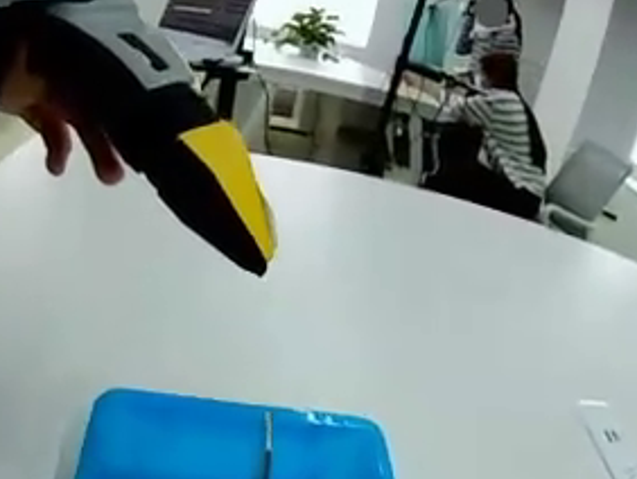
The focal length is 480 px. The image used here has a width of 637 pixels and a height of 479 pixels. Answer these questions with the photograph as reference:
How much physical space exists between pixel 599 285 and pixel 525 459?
18.43 inches

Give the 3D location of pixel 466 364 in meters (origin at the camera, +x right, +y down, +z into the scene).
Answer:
(0.116, 0.092, 0.348)

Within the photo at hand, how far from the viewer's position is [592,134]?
3631mm

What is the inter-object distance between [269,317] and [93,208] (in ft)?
0.714

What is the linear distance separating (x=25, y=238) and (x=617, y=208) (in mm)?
3270

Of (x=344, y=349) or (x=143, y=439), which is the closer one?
(x=143, y=439)

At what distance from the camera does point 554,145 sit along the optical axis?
148.69 inches

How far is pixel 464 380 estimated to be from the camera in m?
0.330

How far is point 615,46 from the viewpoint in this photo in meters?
3.300

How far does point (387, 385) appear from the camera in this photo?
0.989ft

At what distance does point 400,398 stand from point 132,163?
224mm

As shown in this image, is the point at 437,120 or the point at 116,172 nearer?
the point at 116,172

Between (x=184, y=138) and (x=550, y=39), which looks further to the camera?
(x=550, y=39)

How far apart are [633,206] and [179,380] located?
317.2 centimetres

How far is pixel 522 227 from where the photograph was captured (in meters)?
0.741

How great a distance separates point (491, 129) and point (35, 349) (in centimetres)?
212.2

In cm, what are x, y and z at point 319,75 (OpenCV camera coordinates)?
(2.0, -73.6, 204.8)

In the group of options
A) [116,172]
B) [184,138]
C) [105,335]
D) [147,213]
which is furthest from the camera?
[147,213]

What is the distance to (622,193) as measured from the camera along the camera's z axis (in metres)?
2.709

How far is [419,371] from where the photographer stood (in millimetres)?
324

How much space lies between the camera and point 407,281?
445mm

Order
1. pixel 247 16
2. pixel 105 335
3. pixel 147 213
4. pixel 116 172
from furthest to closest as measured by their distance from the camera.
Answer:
pixel 247 16 > pixel 147 213 > pixel 105 335 > pixel 116 172

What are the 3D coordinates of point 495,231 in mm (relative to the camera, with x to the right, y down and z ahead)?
(259, -21, 669)
